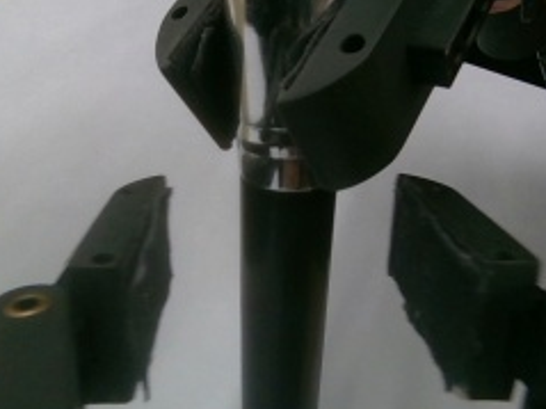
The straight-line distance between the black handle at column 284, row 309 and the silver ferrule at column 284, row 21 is 4.8 cm.
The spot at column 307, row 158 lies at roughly 7.0 cm from the camera.
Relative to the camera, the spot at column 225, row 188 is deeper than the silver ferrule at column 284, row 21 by 20.3 cm.
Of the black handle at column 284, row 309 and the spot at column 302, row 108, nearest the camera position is the spot at column 302, row 108.
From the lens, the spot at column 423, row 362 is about 21.6 cm away.
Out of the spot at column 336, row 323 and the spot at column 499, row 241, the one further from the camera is the spot at column 336, row 323.
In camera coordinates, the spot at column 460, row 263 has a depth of 7.7 cm.
